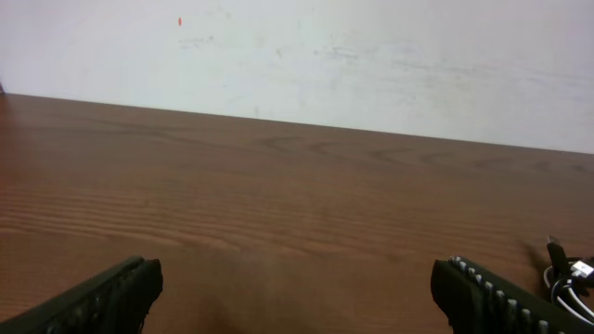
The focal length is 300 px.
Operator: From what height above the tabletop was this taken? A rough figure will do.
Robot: Roughly 0.25 m
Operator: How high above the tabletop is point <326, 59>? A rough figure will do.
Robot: Roughly 0.13 m
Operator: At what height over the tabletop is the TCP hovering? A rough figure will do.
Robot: Roughly 0.17 m
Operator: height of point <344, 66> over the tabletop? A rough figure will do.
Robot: Roughly 0.12 m
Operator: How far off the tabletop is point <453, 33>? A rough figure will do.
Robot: Roughly 0.20 m
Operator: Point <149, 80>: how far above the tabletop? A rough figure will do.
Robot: Roughly 0.06 m
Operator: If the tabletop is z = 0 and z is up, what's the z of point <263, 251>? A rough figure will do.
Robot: Roughly 0.00 m
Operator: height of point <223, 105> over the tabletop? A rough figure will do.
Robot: Roughly 0.02 m
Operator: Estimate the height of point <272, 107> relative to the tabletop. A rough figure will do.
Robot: Roughly 0.03 m
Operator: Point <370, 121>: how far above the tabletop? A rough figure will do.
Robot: Roughly 0.02 m
